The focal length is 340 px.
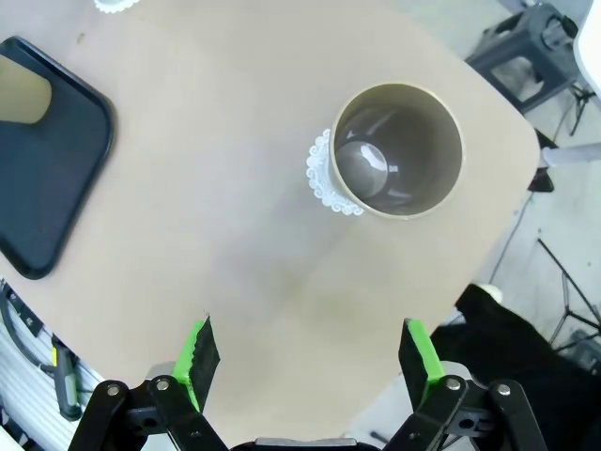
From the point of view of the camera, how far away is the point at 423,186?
0.256 m

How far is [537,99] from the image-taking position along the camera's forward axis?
0.972 meters

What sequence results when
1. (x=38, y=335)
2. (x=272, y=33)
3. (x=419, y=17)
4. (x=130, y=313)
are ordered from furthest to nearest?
(x=419, y=17) > (x=38, y=335) > (x=130, y=313) > (x=272, y=33)

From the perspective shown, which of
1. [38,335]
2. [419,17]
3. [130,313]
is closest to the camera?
[130,313]

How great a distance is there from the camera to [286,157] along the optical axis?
34.9 cm

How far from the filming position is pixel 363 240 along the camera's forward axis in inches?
14.11

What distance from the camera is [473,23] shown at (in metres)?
1.111

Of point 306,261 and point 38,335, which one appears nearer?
point 306,261

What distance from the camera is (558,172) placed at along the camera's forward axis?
1174mm

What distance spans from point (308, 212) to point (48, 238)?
33.7 cm

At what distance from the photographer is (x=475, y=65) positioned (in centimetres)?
102.3

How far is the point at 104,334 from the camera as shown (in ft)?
1.215

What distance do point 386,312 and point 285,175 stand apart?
7.38 inches

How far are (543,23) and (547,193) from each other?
73.4 centimetres

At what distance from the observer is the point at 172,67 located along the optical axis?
337mm

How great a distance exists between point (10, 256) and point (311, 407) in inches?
18.08

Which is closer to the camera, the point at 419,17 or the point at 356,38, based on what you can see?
the point at 356,38

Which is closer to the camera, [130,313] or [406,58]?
[406,58]

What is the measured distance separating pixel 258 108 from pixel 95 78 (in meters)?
0.220

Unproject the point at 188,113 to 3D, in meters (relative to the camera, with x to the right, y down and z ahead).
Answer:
(-0.124, -0.134, 0.343)

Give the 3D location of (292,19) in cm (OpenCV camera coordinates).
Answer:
(-1.0, -24.5, 33.2)

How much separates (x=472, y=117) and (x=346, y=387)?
35.2cm

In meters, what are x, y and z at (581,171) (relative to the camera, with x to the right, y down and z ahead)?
(1.310, -0.297, 1.173)
